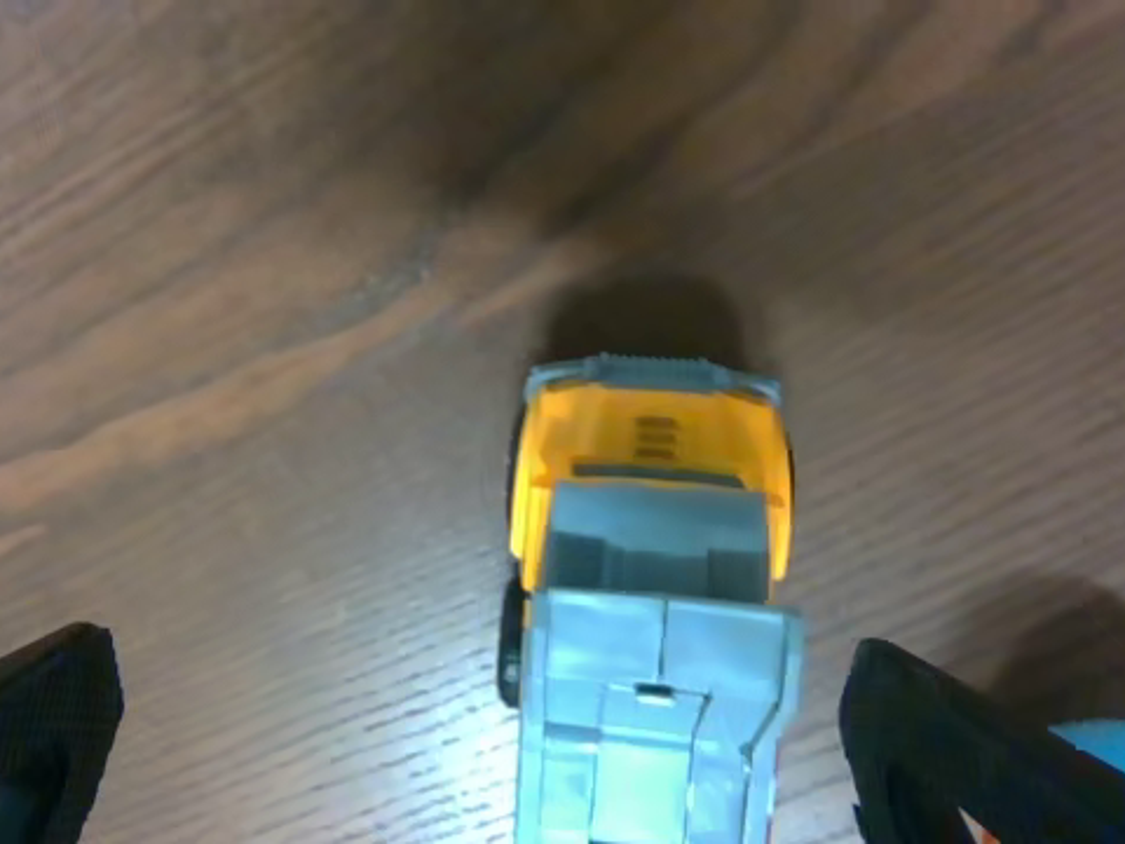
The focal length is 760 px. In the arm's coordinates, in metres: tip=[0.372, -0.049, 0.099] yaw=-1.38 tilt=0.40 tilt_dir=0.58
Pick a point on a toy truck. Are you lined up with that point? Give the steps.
Toy truck: at (650, 655)
Where the gripper would land: (514, 577)
Gap right in the picture ≈ 0.025 m
Gap up in the picture ≈ -0.007 m
Picture right, in the arm's axes = (cos(yaw), sin(yaw)) = (cos(-1.38), sin(-1.38)) = (0.190, -0.982)
Picture up, in the arm's axes = (-sin(yaw), cos(yaw)) = (0.982, 0.190)
Move = gap right × picture right + gap up × picture up = 0.025 × (0.190, -0.982) + (-0.007) × (0.982, 0.190) = (-0.002, -0.026) m
New position = tip + move = (0.372, -0.049) + (-0.002, -0.026) = (0.370, -0.075) m
Distance to move = √((-0.002)² + (-0.026)²) = 0.026 m
Lined up (within 0.02 m)? 0.026 ≥ 0.02, so no
